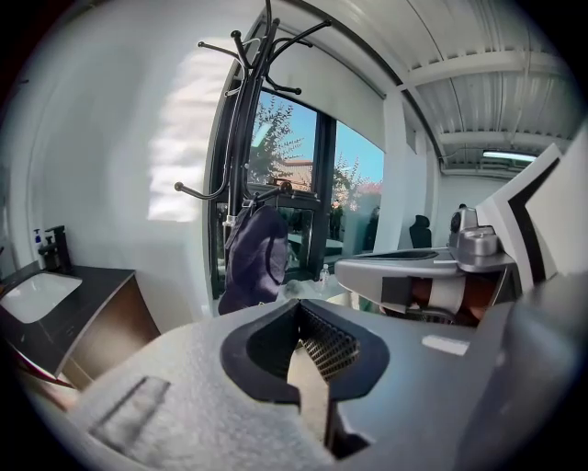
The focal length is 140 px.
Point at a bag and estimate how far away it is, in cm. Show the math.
Pixel: (256, 258)
Opposite edges: (227, 257), (287, 263)
Size in pixels = sqrt((287 - 227)^2 + (263 - 257)^2) = 60 px
Physical size: about 10.0 cm
Distance = focal length * physical size / size in pixels = 140 * 10.0 / 60 = 23.3 cm
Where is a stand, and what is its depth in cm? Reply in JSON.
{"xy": [242, 138], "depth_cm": 25.3}
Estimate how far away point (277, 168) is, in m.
0.88
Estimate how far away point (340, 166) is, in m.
1.06
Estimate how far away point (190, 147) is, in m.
0.38
